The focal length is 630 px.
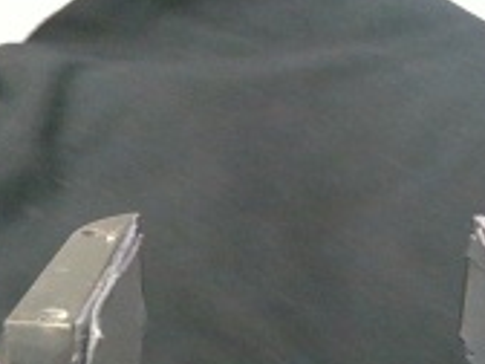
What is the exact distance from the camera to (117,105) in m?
0.25

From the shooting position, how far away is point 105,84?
26.3cm

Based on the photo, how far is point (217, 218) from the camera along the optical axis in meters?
0.21

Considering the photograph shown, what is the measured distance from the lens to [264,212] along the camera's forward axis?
0.21 metres

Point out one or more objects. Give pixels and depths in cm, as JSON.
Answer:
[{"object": "dark fabric", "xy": [318, 165], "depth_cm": 22.5}]

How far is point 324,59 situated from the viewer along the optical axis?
27.2 centimetres

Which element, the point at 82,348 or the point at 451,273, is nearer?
the point at 82,348

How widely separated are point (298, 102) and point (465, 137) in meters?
0.07

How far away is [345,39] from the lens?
0.926ft

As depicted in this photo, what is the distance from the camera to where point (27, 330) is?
7.0 cm

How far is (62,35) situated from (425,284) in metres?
0.20

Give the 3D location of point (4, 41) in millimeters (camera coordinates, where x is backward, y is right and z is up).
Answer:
(-291, -109, 64)

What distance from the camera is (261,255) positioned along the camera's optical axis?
7.77 inches

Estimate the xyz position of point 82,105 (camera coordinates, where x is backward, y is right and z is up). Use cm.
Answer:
(-25.5, -6.4, 3.0)

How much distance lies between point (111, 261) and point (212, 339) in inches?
3.77

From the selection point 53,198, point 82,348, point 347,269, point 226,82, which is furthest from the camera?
point 226,82

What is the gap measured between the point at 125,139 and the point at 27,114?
0.147 ft

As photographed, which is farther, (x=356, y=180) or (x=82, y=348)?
(x=356, y=180)
